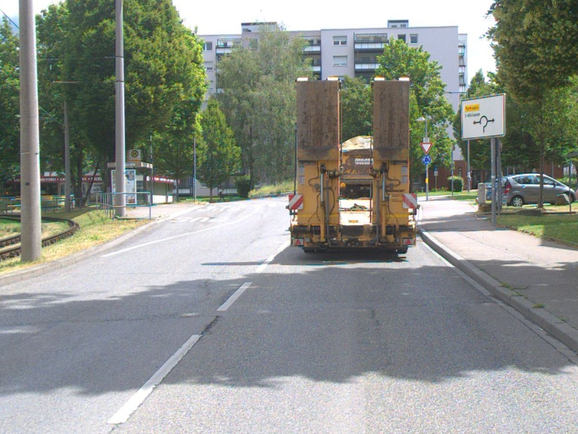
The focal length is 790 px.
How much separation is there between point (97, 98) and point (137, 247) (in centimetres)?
2689

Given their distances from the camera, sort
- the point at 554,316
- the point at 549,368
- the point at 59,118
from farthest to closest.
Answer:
the point at 59,118
the point at 554,316
the point at 549,368

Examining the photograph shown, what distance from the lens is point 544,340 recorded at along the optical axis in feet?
25.4

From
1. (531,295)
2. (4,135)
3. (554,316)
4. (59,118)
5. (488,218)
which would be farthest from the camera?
(4,135)

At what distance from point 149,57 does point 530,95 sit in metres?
23.6

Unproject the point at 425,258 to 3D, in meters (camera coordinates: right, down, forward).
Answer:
(2.75, 0.80, 15.87)

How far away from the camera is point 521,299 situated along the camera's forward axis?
981 centimetres

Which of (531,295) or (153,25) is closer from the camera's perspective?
(531,295)

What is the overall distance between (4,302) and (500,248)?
33.3ft

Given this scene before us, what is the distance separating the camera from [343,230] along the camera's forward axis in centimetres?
1566

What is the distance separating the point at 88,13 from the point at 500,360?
43.1 metres

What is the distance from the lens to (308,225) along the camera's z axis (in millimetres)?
15513

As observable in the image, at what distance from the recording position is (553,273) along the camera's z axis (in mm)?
12189

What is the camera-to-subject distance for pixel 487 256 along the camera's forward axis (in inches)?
596

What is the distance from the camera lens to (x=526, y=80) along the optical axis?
2786 centimetres

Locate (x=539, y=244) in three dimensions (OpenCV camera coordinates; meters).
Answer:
(5.58, 0.60, 17.34)

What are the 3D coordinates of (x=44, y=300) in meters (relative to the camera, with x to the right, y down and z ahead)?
(-3.21, 1.04, 10.85)

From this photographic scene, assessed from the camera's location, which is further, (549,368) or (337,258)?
(337,258)

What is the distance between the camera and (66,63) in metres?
48.6

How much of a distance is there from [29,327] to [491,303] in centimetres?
556

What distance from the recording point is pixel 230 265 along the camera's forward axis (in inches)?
599

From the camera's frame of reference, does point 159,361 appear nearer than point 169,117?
Yes

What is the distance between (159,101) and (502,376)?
1601 inches
